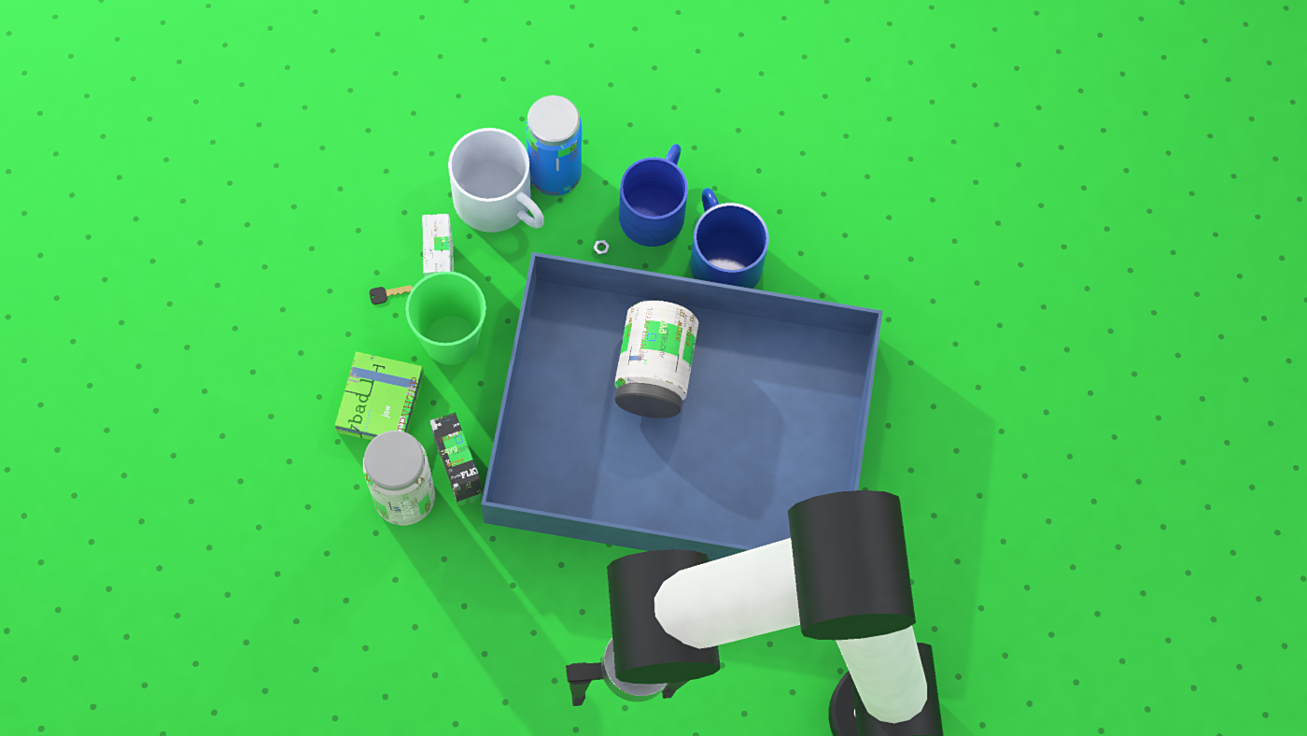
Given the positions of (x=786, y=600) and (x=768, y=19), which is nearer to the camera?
(x=786, y=600)

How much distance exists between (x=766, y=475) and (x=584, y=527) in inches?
8.81

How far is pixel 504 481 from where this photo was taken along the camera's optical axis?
2322mm

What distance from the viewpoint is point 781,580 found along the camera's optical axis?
160.1 centimetres

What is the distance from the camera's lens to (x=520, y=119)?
2.48 metres

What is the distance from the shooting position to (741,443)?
7.700ft

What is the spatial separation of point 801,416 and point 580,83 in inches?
19.36

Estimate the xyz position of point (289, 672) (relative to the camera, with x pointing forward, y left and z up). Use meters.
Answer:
(2.244, 0.393, -0.329)

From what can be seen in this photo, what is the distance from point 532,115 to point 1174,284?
2.553 feet

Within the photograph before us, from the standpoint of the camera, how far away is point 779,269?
2424 mm

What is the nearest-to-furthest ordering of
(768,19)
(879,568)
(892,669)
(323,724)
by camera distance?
(879,568)
(892,669)
(323,724)
(768,19)

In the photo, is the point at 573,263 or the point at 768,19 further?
the point at 768,19

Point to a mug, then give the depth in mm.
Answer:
(492, 181), 2444 mm

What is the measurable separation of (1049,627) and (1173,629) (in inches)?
5.40

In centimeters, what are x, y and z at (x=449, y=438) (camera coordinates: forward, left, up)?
(226.1, 22.2, -7.7)

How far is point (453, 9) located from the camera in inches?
99.39

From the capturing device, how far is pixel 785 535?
231.2 centimetres

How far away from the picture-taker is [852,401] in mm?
2369
